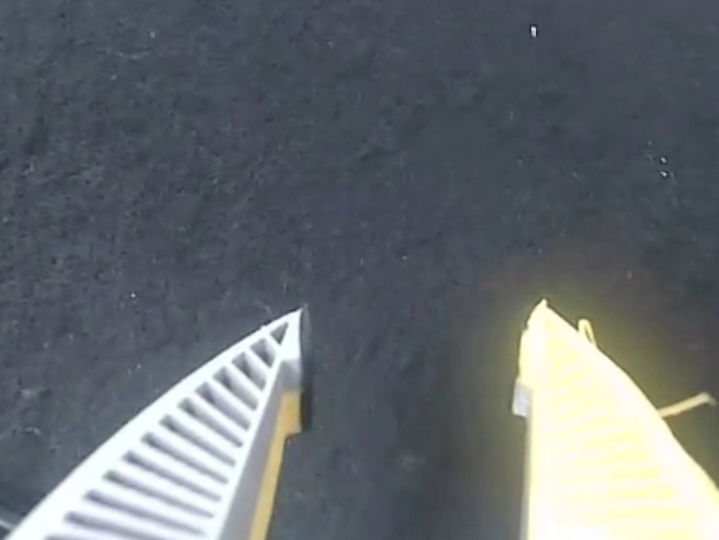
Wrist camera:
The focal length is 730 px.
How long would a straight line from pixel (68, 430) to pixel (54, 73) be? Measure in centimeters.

12.3 cm

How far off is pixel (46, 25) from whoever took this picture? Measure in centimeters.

25.7 cm

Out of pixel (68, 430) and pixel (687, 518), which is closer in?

pixel (687, 518)

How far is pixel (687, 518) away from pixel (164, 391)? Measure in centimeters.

13.9 cm

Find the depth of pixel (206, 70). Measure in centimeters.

24.7 cm

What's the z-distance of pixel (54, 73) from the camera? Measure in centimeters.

24.6 cm

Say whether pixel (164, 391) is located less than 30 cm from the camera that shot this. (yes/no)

yes

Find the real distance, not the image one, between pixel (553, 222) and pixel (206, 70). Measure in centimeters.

12.5 cm

